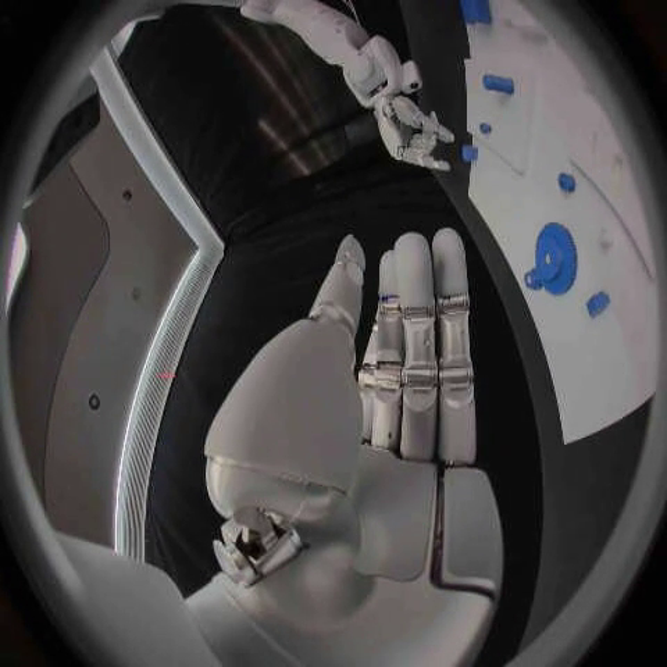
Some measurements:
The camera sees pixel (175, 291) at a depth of 4.3 feet.
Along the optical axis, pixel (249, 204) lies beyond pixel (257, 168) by 0.7 feet.
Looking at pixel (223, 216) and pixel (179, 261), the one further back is pixel (223, 216).
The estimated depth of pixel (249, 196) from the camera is 4.7 feet.
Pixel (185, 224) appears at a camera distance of 4.4 feet.
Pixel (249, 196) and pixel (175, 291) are 3.1 feet apart.
